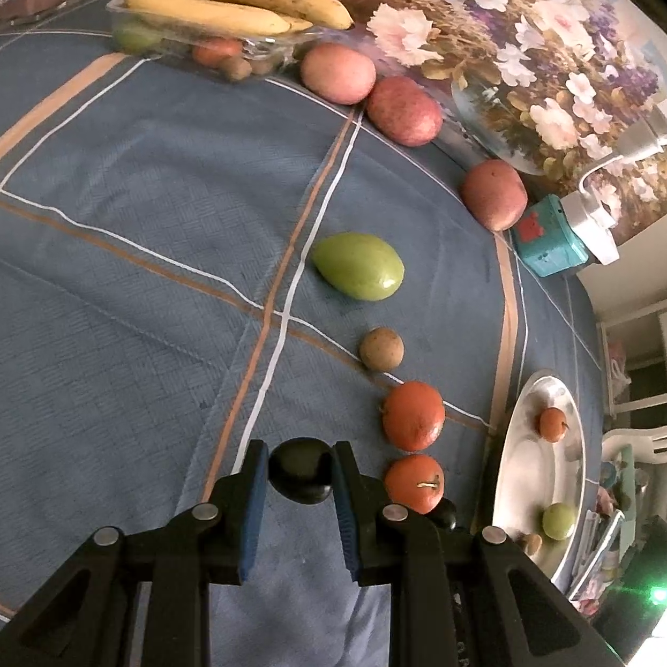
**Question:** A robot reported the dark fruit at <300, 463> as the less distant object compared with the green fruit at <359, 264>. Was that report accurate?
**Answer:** yes

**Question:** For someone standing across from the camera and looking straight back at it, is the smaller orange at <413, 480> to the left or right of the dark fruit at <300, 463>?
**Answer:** left

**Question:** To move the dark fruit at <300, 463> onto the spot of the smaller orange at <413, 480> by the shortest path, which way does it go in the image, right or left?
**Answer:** right

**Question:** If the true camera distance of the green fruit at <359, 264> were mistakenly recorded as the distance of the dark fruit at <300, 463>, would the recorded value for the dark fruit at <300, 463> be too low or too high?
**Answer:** too high

